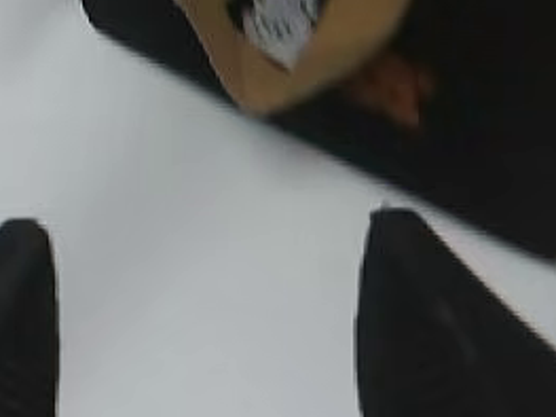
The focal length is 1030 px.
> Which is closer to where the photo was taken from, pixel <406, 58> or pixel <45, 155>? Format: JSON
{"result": "pixel <406, 58>"}
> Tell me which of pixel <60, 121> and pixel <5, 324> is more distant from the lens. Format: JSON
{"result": "pixel <60, 121>"}
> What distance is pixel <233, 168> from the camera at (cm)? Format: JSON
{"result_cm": 46.5}
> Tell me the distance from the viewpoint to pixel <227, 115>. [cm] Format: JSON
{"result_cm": 47.9}
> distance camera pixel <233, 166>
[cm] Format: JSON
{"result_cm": 46.6}
